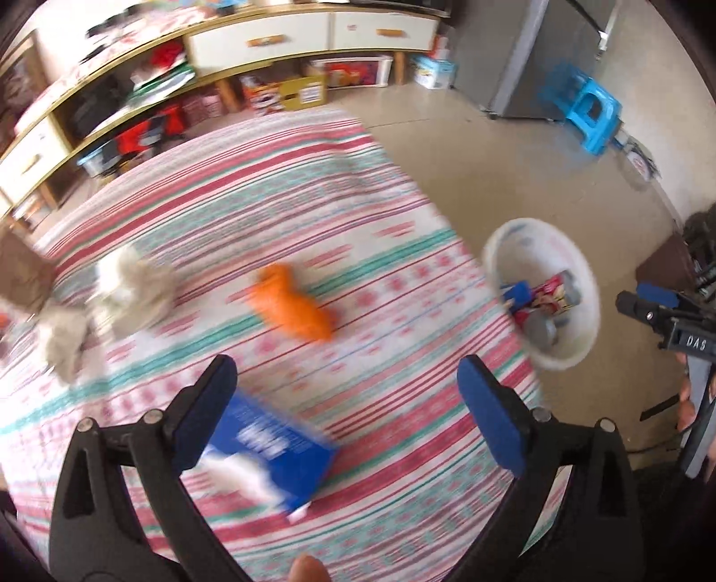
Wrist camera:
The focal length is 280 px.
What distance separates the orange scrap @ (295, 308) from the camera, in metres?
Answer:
0.186 m
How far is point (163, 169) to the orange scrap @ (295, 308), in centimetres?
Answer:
26.2 cm
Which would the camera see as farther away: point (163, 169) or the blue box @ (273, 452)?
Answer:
Point (163, 169)
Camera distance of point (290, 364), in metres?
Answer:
0.189 m
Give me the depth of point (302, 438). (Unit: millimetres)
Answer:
149 mm
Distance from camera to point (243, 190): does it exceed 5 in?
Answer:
Yes
